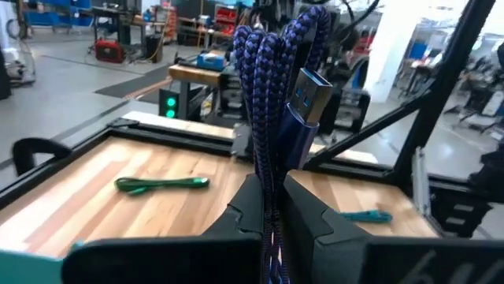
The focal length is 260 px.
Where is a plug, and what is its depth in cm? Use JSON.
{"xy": [305, 106], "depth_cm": 8.7}
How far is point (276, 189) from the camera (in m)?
0.091
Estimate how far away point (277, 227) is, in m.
0.093
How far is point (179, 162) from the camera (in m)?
0.566
